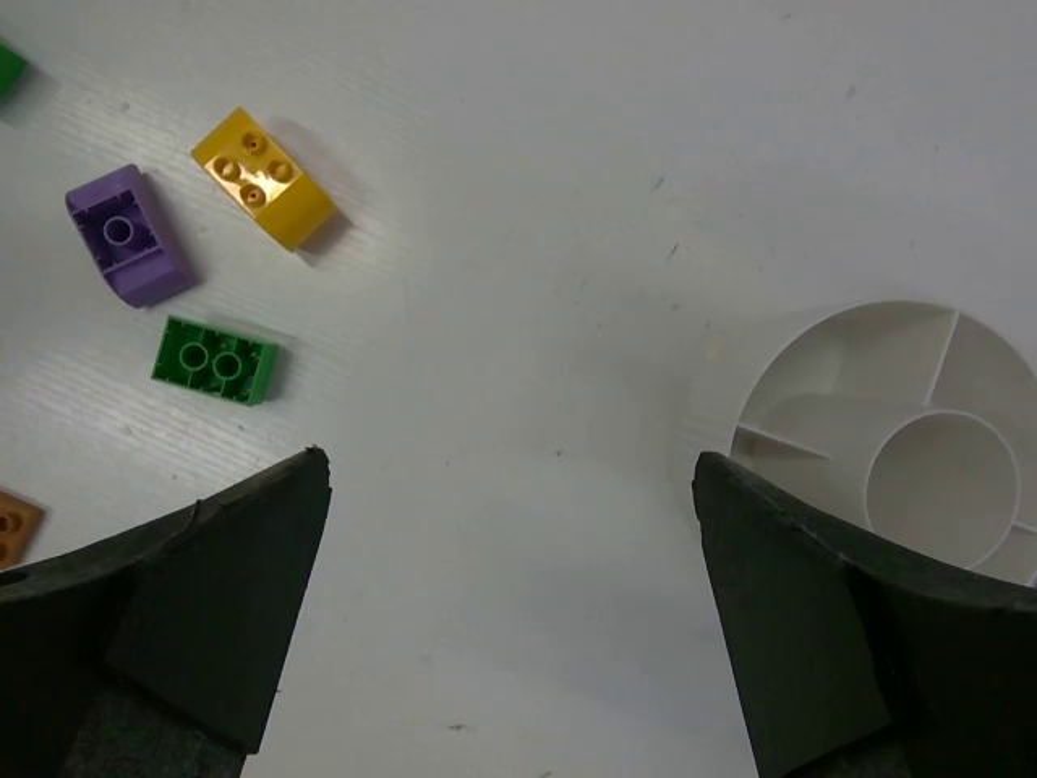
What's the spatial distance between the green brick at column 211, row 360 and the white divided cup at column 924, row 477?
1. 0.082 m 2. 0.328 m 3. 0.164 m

2.

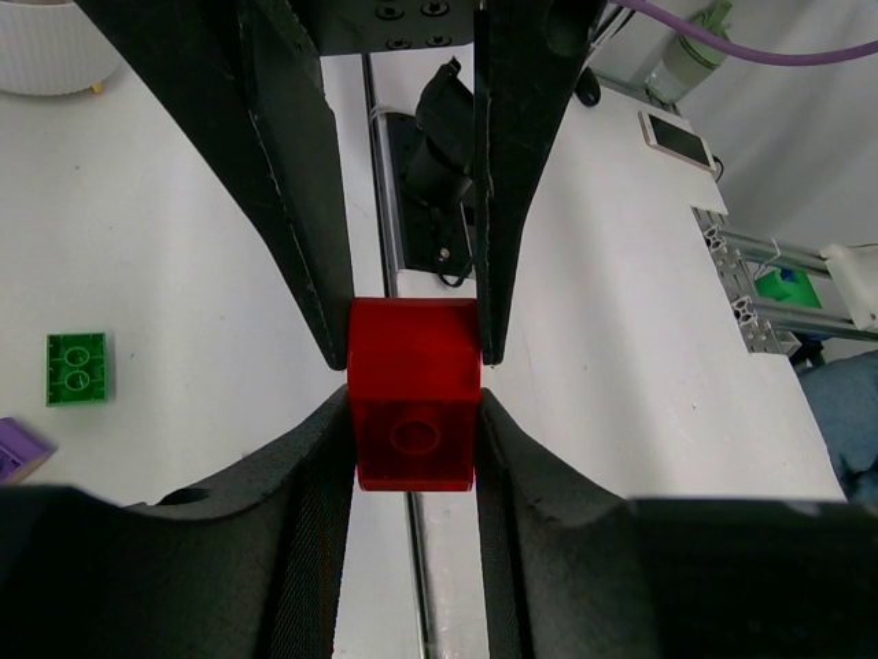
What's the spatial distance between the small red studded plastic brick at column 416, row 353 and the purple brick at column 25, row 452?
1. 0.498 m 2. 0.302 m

2.

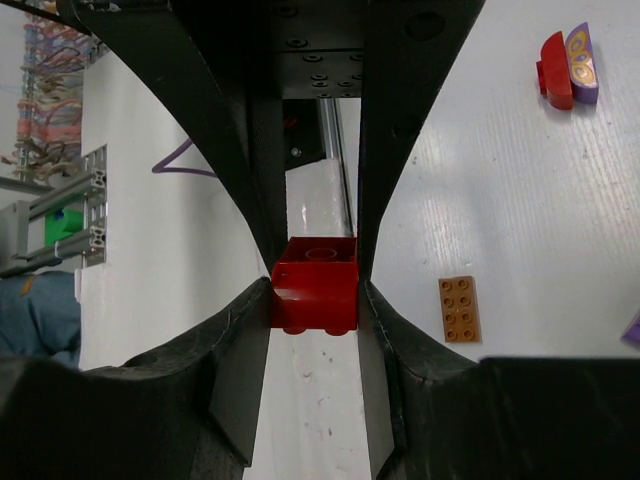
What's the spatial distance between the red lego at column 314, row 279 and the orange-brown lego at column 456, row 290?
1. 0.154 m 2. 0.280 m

2.

